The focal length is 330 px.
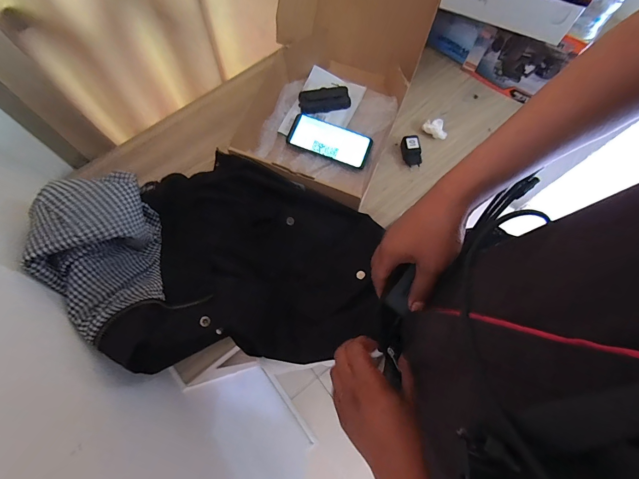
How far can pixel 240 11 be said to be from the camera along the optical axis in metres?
0.72

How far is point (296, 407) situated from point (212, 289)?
0.87 metres

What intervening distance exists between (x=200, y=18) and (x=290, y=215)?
0.42 metres

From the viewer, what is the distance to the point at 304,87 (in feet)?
2.36

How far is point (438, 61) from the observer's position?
2.442 ft

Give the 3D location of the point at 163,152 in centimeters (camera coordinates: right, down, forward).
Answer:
(-32.1, -17.9, 67.5)

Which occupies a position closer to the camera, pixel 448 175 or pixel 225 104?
pixel 448 175

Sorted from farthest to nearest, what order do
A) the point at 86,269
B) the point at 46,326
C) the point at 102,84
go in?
the point at 102,84 → the point at 86,269 → the point at 46,326

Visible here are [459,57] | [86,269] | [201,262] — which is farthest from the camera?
[459,57]

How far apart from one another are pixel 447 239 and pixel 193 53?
0.66m

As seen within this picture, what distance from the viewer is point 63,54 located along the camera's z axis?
58.9cm

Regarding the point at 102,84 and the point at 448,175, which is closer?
the point at 448,175

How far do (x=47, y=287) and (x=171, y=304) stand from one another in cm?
14.4

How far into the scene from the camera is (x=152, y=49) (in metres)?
0.65

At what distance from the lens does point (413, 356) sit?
32.1 cm

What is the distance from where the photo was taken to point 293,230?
0.58 m

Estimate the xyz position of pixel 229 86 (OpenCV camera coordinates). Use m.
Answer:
(-0.198, -0.338, 0.723)

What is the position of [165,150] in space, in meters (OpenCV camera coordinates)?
(-0.319, -0.184, 0.677)

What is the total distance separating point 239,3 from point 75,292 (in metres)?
0.66

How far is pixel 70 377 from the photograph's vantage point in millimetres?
356

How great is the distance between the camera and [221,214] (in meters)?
0.58

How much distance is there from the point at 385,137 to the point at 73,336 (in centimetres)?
61.8

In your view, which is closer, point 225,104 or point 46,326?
point 46,326
